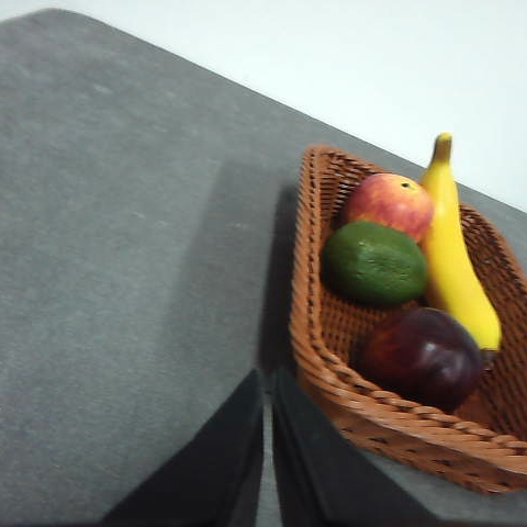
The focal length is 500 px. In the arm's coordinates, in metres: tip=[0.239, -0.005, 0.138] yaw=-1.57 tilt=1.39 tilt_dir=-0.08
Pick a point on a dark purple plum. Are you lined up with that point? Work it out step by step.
Dark purple plum: pixel (422, 356)
Spot straight below the gripper: below the picture
Gap right in the picture ≈ 0.108 m
Gap up in the picture ≈ 0.107 m
Picture right, in the arm's axes = (cos(yaw), sin(yaw)) = (cos(-1.57), sin(-1.57)) = (0.001, -1.000)
Picture up, in the arm's axes = (-sin(yaw), cos(yaw)) = (1.000, 0.001)
Move = gap right × picture right + gap up × picture up = 0.108 × (0.001, -1.000) + 0.107 × (1.000, 0.001) = (0.107, -0.108) m
New position = tip + move = (0.239, -0.005) + (0.107, -0.108) = (0.346, -0.113) m
Length of the move = √(0.107² + (-0.108)²) = 0.152 m
Lined up (within 0.02 m)? 0.152 ≥ 0.02, so no
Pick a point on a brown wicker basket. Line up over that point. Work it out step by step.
Brown wicker basket: pixel (403, 422)
Spot straight below the gripper: below the picture
Gap right in the picture ≈ 0.087 m
Gap up in the picture ≈ 0.060 m
Picture right, in the arm's axes = (cos(yaw), sin(yaw)) = (cos(-1.57), sin(-1.57)) = (0.001, -1.000)
Picture up, in the arm's axes = (-sin(yaw), cos(yaw)) = (1.000, 0.001)
Move = gap right × picture right + gap up × picture up = 0.087 × (0.001, -1.000) + 0.060 × (1.000, 0.001) = (0.060, -0.087) m
New position = tip + move = (0.239, -0.005) + (0.060, -0.087) = (0.299, -0.092) m
Length of the move = √(0.060² + (-0.087)²) = 0.106 m
Already lined up (within 0.02 m)? 0.106 ≥ 0.02, so no
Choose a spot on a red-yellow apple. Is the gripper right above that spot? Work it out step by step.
Red-yellow apple: pixel (389, 202)
Spot straight below the gripper: below the picture
Gap right in the picture ≈ 0.114 m
Gap up in the picture ≈ 0.261 m
Picture right, in the arm's axes = (cos(yaw), sin(yaw)) = (cos(-1.57), sin(-1.57)) = (0.001, -1.000)
Picture up, in the arm's axes = (-sin(yaw), cos(yaw)) = (1.000, 0.001)
Move = gap right × picture right + gap up × picture up = 0.114 × (0.001, -1.000) + 0.261 × (1.000, 0.001) = (0.261, -0.114) m
New position = tip + move = (0.239, -0.005) + (0.261, -0.114) = (0.500, -0.119) m
Length of the move = √(0.261² + (-0.114)²) = 0.285 m
Lined up (within 0.02 m)? 0.285 ≥ 0.02, so no
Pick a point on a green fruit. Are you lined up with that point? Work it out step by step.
Green fruit: pixel (376, 262)
Spot straight below the gripper: below the picture
Gap right in the picture ≈ 0.100 m
Gap up in the picture ≈ 0.195 m
Picture right, in the arm's axes = (cos(yaw), sin(yaw)) = (cos(-1.57), sin(-1.57)) = (0.001, -1.000)
Picture up, in the arm's axes = (-sin(yaw), cos(yaw)) = (1.000, 0.001)
Move = gap right × picture right + gap up × picture up = 0.100 × (0.001, -1.000) + 0.195 × (1.000, 0.001) = (0.195, -0.100) m
New position = tip + move = (0.239, -0.005) + (0.195, -0.100) = (0.434, -0.105) m
Length of the move = √(0.195² + (-0.100)²) = 0.219 m
Lined up (within 0.02 m)? 0.219 ≥ 0.02, so no
